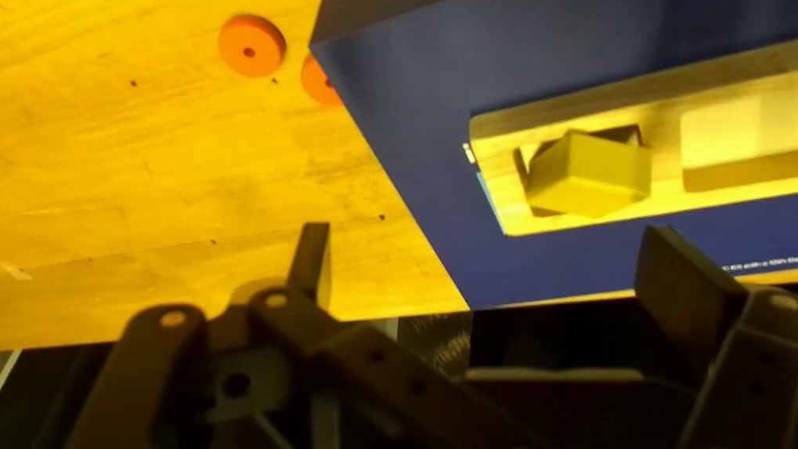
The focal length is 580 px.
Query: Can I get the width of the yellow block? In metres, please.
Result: Just about 0.04 m.
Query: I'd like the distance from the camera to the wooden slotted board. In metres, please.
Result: The wooden slotted board sits about 0.19 m away.
